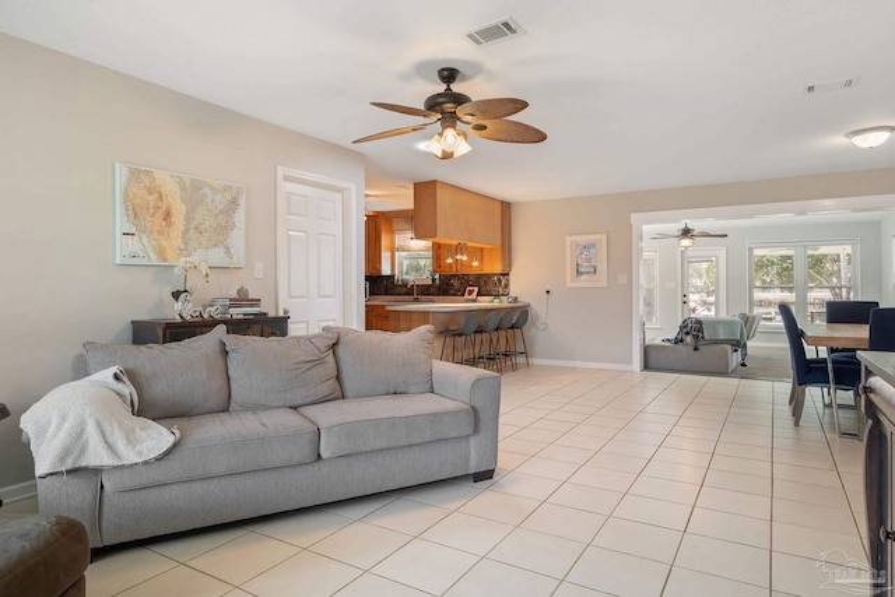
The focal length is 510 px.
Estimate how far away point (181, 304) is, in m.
3.46
